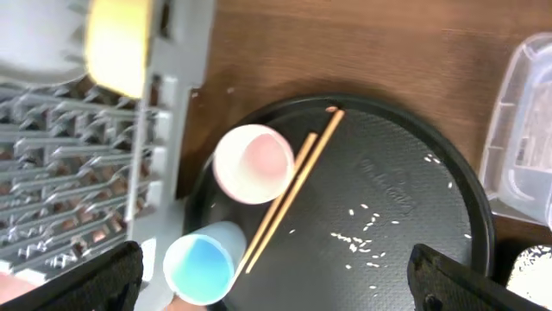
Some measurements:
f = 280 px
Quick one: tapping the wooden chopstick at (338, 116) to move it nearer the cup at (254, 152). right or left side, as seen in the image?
right
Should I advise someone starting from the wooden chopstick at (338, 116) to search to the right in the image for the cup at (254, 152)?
no
